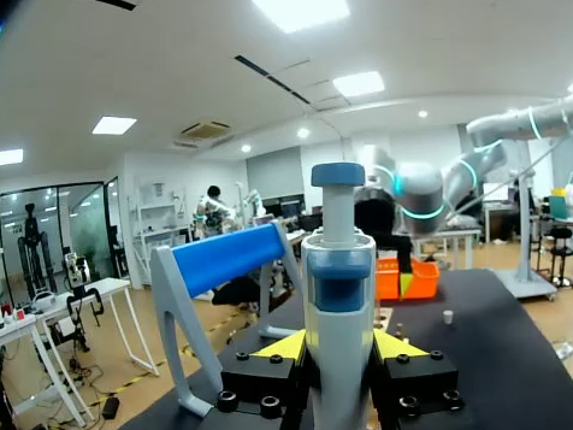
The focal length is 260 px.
Tell me: the spot at pixel column 383, row 278 or the spot at pixel column 455, row 95, which is nearer the camera? Return JSON.
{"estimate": "spot at pixel column 383, row 278"}

Tell me: the spot at pixel column 271, row 201 or the spot at pixel column 305, row 86, which is nearer the camera? Return JSON.
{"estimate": "spot at pixel column 305, row 86"}

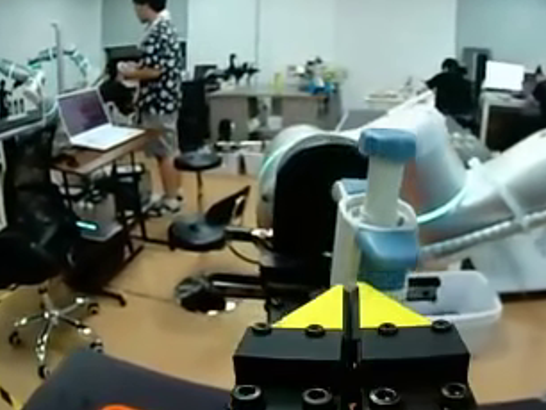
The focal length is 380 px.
Tell me: the spot at pixel column 284, row 20 or the spot at pixel column 254, row 147, which is nearer the camera? Return JSON.
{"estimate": "spot at pixel column 254, row 147"}

Tell me: the spot at pixel column 115, row 54 or the spot at pixel column 511, row 11, which is nearer the camera? Return JSON.
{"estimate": "spot at pixel column 511, row 11"}

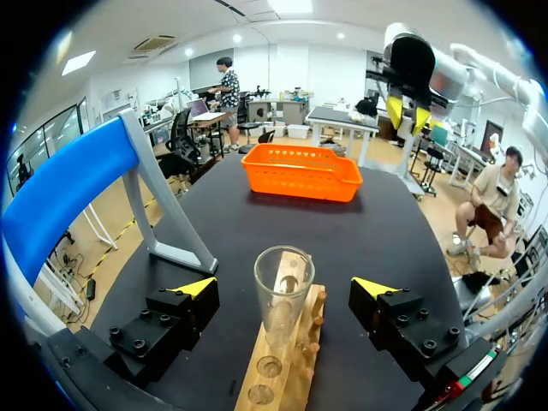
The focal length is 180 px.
Tell me: the spot at pixel column 236, row 340 or the spot at pixel column 349, row 269, which is nearer the camera? Return JSON.
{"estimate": "spot at pixel column 236, row 340"}

Tell me: the spot at pixel column 145, row 292 or the spot at pixel column 368, row 90, which is nearer the camera? Return JSON.
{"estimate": "spot at pixel column 145, row 292"}

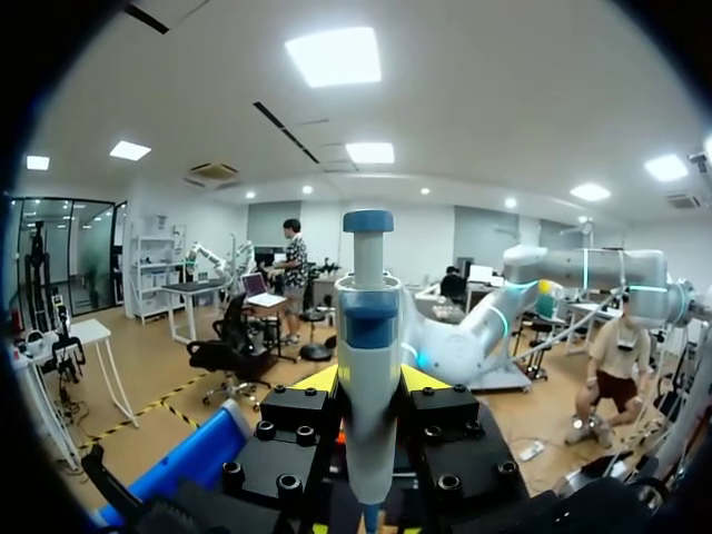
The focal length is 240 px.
Tell me: the spot at pixel column 306, row 195 or the spot at pixel column 305, row 100, which is nearer the camera? Return JSON.
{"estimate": "spot at pixel column 305, row 100"}

Tell me: the spot at pixel column 398, row 171 or the spot at pixel column 218, row 205, which is nearer the camera? Return JSON.
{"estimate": "spot at pixel column 398, row 171"}

